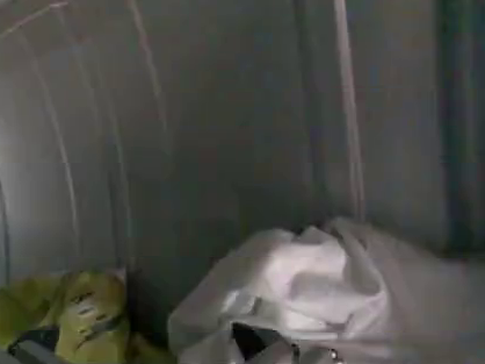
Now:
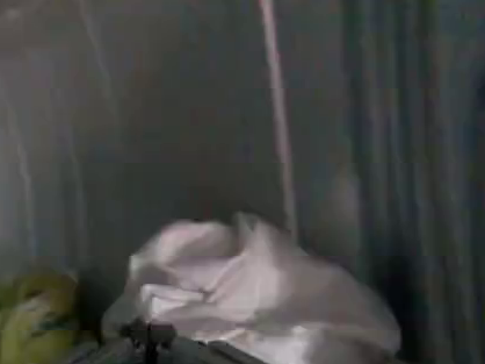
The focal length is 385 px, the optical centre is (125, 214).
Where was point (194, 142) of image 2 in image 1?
[253, 137]
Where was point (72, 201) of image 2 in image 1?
[118, 198]
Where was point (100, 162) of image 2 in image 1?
[148, 157]
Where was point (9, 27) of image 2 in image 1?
[51, 18]
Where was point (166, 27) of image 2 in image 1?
[223, 14]
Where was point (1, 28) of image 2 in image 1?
[42, 19]
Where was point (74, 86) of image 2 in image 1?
[121, 79]
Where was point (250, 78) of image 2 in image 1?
[318, 68]
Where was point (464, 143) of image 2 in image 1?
out of view
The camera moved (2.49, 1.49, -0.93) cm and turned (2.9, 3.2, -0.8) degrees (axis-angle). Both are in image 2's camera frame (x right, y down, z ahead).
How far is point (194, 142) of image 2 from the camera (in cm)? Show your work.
Same point in image 1: (253, 137)
Lens distortion: small
Without the rotation = (253, 137) rotated by (-2.9, -3.2, 0.8) degrees = (229, 160)
Disparity in x = 229 - 194 = 35 px
Pixels from centre = 229 - 125 = 104 px
Depth = (focal length * move right - pixels from centre * move ahead) / disparity = (385 * 2.49 - 104 * (-0.93)) / 35 = (958.65 - (-96.72)) / 35 = 1055.37 / 35 = 30.2 cm
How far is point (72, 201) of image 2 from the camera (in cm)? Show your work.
Same point in image 1: (118, 198)
Lens distortion: small
Without the rotation = (118, 198) rotated by (-2.9, -3.2, 0.8) degrees = (97, 217)
Disparity in x = 97 - 72 = 25 px
Pixels from centre = 97 - 125 = -28 px
Depth = (focal length * move right - pixels from centre * move ahead) / disparity = (385 * 2.49 - (-28) * (-0.93)) / 25 = (958.65 - 26.04) / 25 = 932.61 / 25 = 37.3 cm
